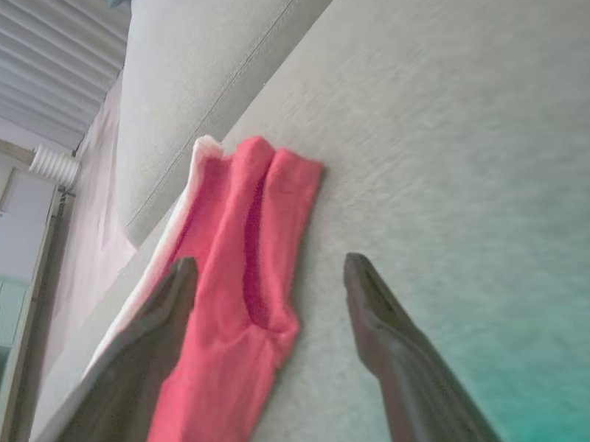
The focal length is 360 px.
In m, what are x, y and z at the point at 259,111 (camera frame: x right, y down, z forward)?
(-0.026, -0.080, 0.270)

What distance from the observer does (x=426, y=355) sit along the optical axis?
0.075 m

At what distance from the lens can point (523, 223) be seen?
111mm

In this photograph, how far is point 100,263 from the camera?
1.724 meters

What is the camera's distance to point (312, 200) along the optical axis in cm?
17.8

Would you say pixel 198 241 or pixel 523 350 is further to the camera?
pixel 198 241

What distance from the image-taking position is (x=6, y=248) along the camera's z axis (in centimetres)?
218.3

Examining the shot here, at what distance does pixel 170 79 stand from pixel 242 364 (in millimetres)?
491

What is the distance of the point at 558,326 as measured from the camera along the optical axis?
0.097 meters

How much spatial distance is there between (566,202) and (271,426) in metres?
0.132

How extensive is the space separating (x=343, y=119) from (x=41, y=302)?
2.878m

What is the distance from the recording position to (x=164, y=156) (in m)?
0.507

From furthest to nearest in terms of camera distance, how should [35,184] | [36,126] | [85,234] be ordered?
[36,126], [35,184], [85,234]

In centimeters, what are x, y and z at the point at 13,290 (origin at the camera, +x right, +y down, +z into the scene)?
(-172.2, 42.5, 205.1)

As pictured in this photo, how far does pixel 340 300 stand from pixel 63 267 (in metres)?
2.688

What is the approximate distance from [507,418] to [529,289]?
0.035 m

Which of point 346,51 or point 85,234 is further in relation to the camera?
point 85,234

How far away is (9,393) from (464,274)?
7.968ft

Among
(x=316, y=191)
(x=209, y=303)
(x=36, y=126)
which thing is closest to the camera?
(x=209, y=303)

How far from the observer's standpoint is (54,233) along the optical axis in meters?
2.829

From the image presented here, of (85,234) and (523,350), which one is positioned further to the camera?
(85,234)

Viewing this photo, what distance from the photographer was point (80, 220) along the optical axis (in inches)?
95.19

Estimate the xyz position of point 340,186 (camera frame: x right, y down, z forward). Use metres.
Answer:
(0.020, -0.016, 0.169)
